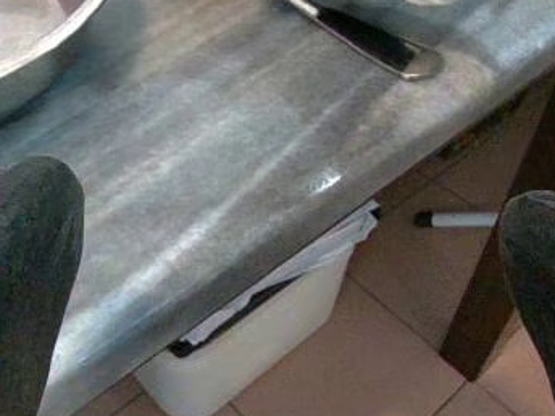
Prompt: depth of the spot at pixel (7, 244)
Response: 72 millimeters

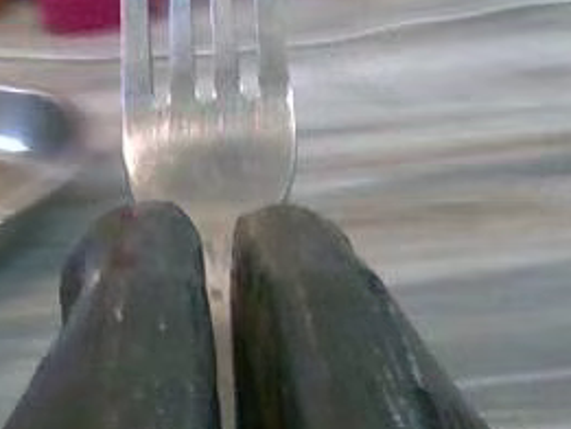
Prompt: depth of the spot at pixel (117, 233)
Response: 88 millimeters

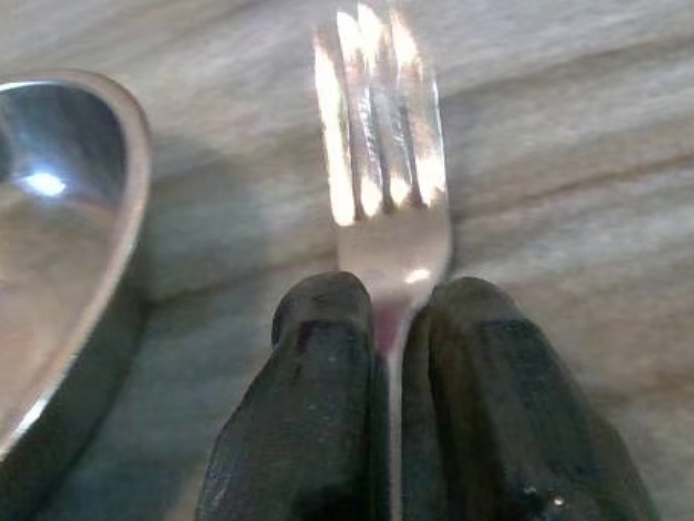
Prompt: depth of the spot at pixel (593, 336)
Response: 94 millimeters

